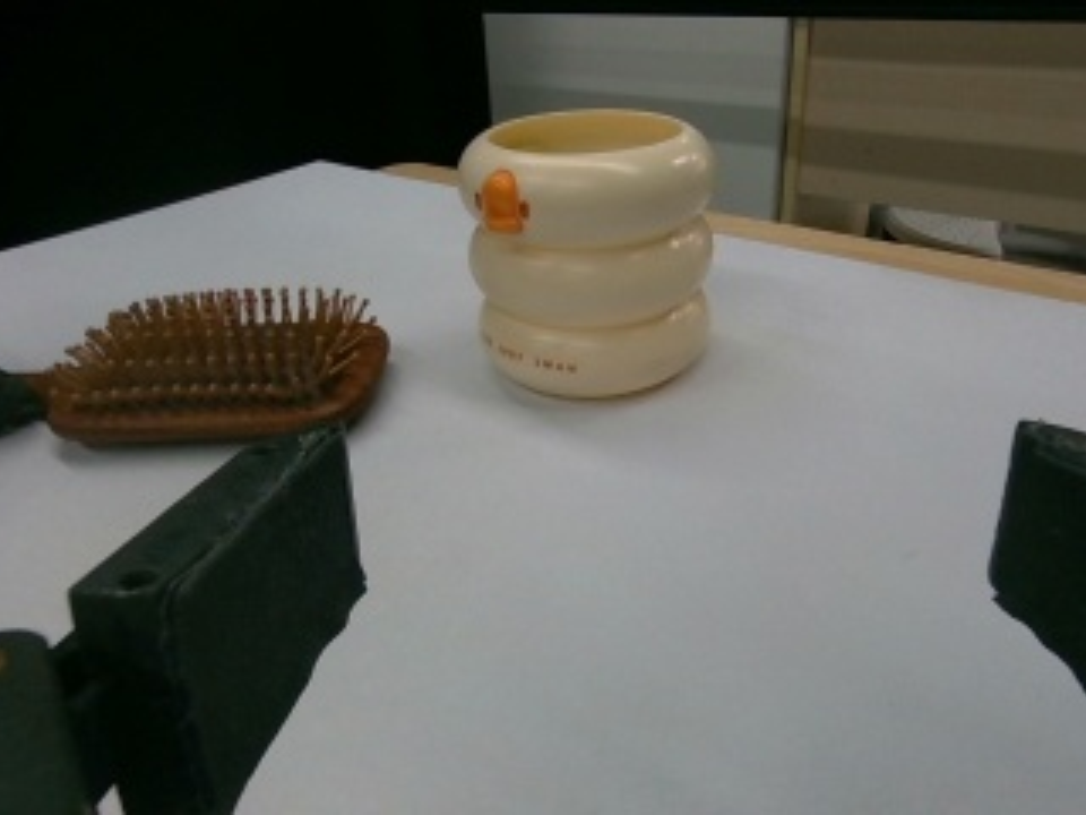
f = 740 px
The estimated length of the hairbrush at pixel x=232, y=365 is 152mm.
